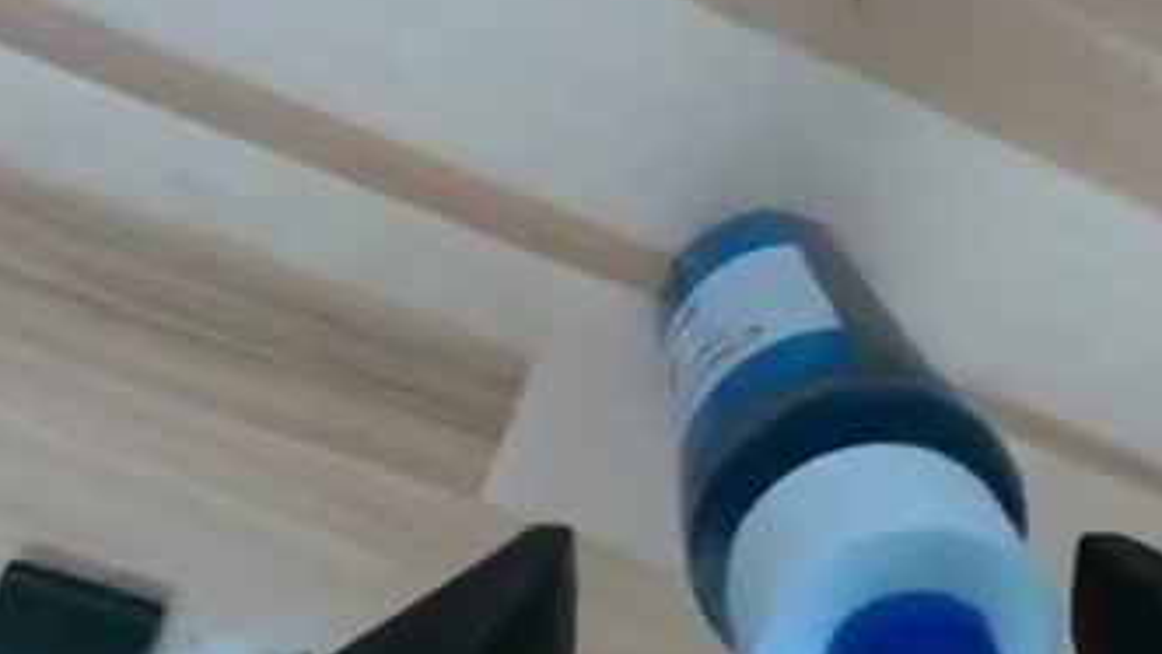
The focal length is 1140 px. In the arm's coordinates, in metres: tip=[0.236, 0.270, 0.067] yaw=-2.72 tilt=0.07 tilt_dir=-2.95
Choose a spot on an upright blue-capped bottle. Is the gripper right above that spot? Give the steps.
Upright blue-capped bottle: at (834, 466)
Spot straight below the gripper: (834, 577)
Gap right in the image ≈ -0.001 m
Gap up in the image ≈ 0.015 m
Image right, in the arm's axes = (cos(yaw), sin(yaw)) = (cos(-2.72), sin(-2.72)) = (-0.912, -0.409)
Image up, in the arm's axes = (-sin(yaw), cos(yaw)) = (0.409, -0.912)
Move = gap right × image right + gap up × image up = -0.001 × (-0.912, -0.409) + 0.015 × (0.409, -0.912) = (0.007, -0.013) m
Target = tip + move = (0.236, 0.270) + (0.007, -0.013) = (0.243, 0.257) m
Distance to move = √(0.007² + (-0.013)²) = 0.015 m
Lined up (within 0.02 m)? 0.015 < 0.02, so yes
